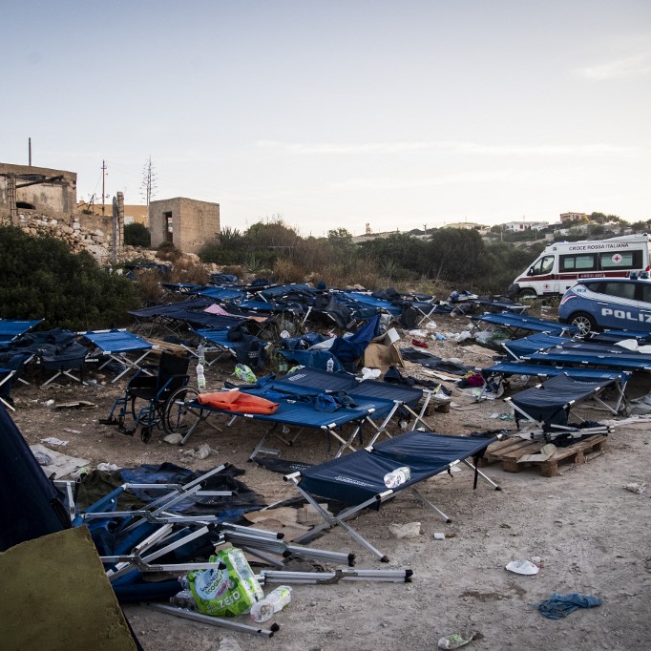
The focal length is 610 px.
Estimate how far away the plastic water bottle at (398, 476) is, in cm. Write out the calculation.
Edges: (384, 484), (410, 470)
Physical size ≈ 19.8 cm
Size in the image = sqrt((410 - 384)^2 + (484 - 470)^2) = 30 px
Distance from the camera = focal length * physical size / size in the image = 610 * 19.8 / 30 = 402.6 cm
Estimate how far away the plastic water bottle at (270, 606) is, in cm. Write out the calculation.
Edges: (251, 619), (291, 588)
Physical size ≈ 25.9 cm
Size in the image = sqrt((291 - 251)^2 + (619 - 588)^2) = 51 px
Distance from the camera = focal length * physical size / size in the image = 610 * 25.9 / 51 = 309.8 cm
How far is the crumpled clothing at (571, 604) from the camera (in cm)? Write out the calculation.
Edges: (541, 615), (597, 597)
Physical size ≈ 29.5 cm
Size in the image = sqrt((597 - 541)^2 + (615 - 597)^2) = 59 px
Distance from the camera = focal length * physical size / size in the image = 610 * 29.5 / 59 = 305.0 cm
